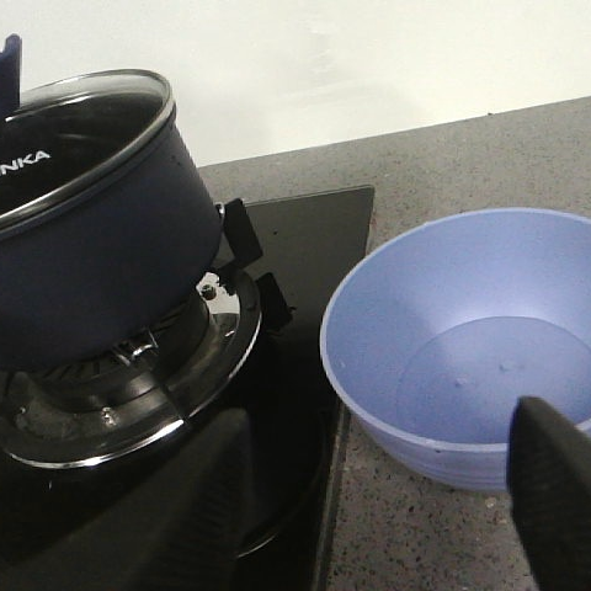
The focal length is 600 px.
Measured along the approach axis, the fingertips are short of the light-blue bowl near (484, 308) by 8.1 inches.
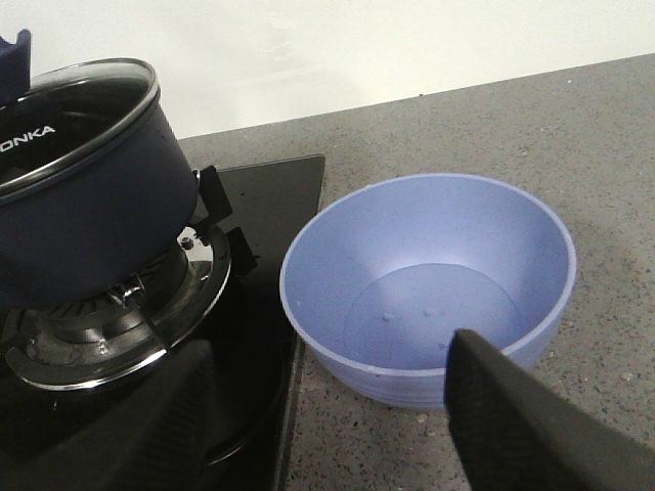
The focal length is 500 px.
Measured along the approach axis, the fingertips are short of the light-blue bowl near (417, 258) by 8.1 inches.
